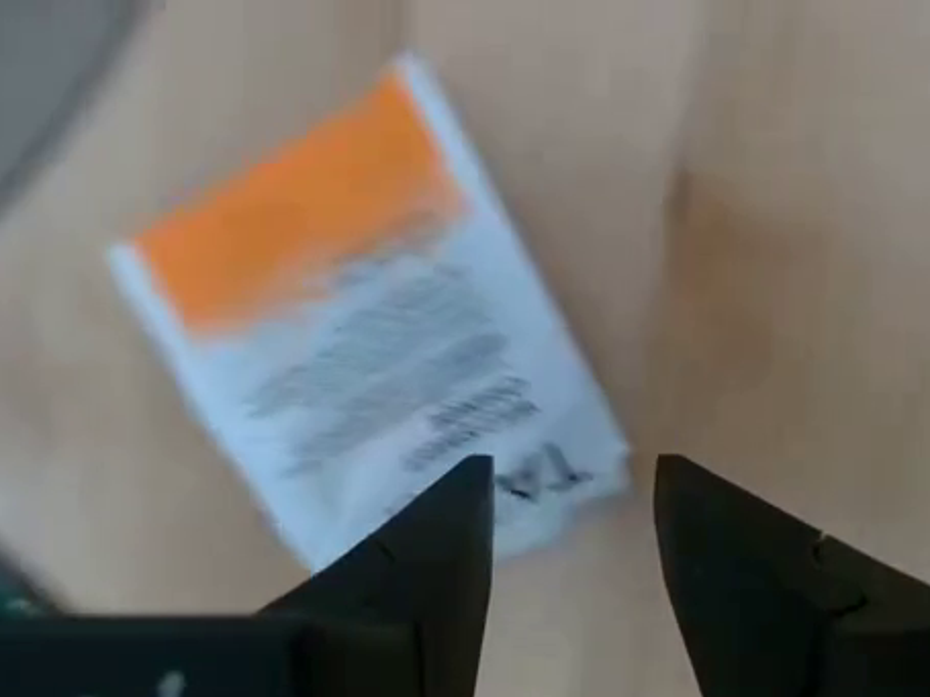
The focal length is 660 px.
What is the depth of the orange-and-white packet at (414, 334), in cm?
12.0
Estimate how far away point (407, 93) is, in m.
0.108
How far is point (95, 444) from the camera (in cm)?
13.0
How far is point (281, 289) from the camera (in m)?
0.114
